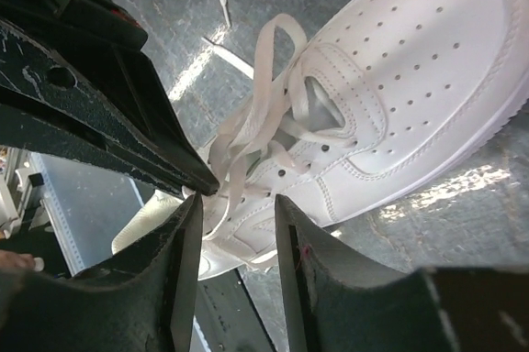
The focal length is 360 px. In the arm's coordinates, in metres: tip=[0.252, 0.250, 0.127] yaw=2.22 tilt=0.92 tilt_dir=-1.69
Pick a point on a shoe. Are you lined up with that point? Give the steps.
Shoe: pixel (423, 66)
Going straight down, the gripper lands at: (299, 178)
Gap right in the image: about 0.047 m
Gap up in the image: about 0.056 m
Image right, in the arm's axes = (cos(yaw), sin(yaw)) = (cos(2.22), sin(2.22)) = (-0.605, 0.797)
Image up, in the arm's axes = (-sin(yaw), cos(yaw)) = (-0.797, -0.605)
Move = gap right * image right + gap up * image up = 0.047 * (-0.605, 0.797) + 0.056 * (-0.797, -0.605) = (-0.073, 0.004) m
Goal = tip + move = (0.252, 0.250) + (-0.073, 0.004) = (0.179, 0.254) m
Length of the move = sqrt((-0.073)^2 + 0.004^2) = 0.073 m
Lined up (within 0.02 m)? 0.073 >= 0.02, so no
